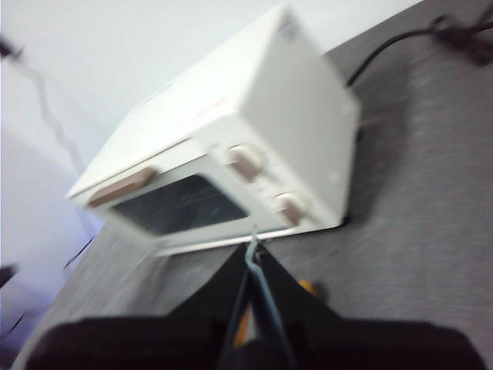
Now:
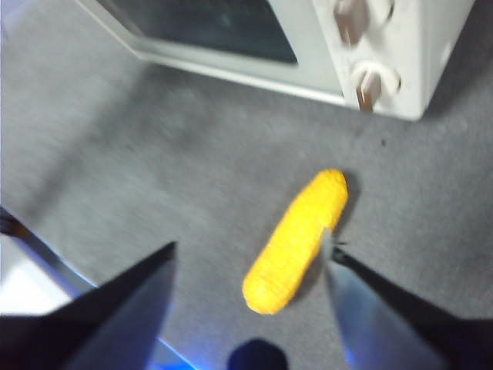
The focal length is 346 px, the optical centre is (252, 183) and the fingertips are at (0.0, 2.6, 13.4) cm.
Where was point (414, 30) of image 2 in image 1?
[284, 163]
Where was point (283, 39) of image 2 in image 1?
[232, 202]
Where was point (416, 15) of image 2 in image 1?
[276, 153]
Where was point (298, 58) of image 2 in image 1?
[250, 211]
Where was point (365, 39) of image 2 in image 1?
[265, 179]
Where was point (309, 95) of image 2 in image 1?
[270, 236]
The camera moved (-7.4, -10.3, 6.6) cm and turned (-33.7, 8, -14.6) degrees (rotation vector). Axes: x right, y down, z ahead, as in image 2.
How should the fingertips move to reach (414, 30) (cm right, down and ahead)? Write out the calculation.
Same point in image 1: (284, 163)
Lens distortion: small
With the camera's turn undone = (284, 163) rotated by (33.7, -8, 14.6) degrees = (272, -69)
Shift in x = 272 − 414 = -142 px
Pixels from centre = 272 − 252 = 20 px
Depth = (focal length × move right − pixels from centre × move ahead) / shift = (346 × (-7.4) − 20 × 6.6) / (-142) = (-2560.4 − 132) / (-142) = -2692.4 / (-142) = 19.0 cm
Right of the camera ≈ 8.7 cm
Down from the camera ≈ -8.3 cm
Offset = (right, down, depth) − fingertips = (8.7, -8.3, 19.0) − (0.0, 2.6, 13.4) = (8.7, -10.9, 5.6) cm
Would the fingertips close on that exact spot? no
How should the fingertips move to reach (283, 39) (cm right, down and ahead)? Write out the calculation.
Same point in image 1: (232, 202)
Lens distortion: small
With the camera's turn undone = (232, 202) rotated by (33.7, -8, 14.6) degrees = (199, -36)
Shift in x = 199 − 283 = -84 px
Pixels from centre = 199 − 252 = -53 px
Depth = (focal length × move right − pixels from centre × move ahead) / shift = (346 × (-7.4) − (-53) × 6.6) / (-84) = (-2560.4 − (-349.8)) / (-84) = -2210.6 / (-84) = 26.3 cm
Right of the camera = (x − centre x) × depth / focal length = (283 − 252) × 26.3 / 346 = 2.4 cm
Down from the camera = (y − centre y) × depth / focal length = (39 − 183) × 26.3 / 346 = -10.9 cm
Offset = (right, down, depth) − fingertips = (2.4, -10.9, 26.3) − (0.0, 2.6, 13.4) = (2.4, -13.5, 12.9) cm
Would the fingertips close on that exact spot? no
